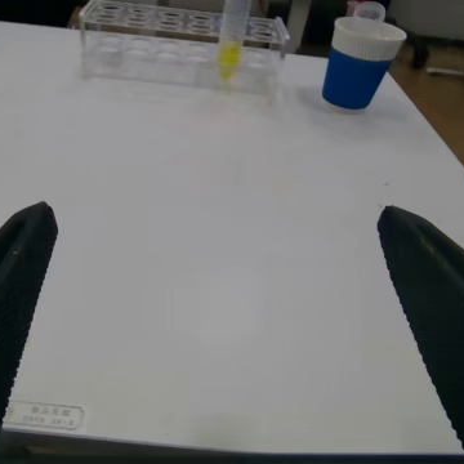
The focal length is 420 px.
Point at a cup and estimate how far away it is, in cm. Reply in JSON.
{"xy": [367, 40], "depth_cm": 44.2}
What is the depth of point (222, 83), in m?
0.519
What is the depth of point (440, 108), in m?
2.313
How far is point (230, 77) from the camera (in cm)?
51.4
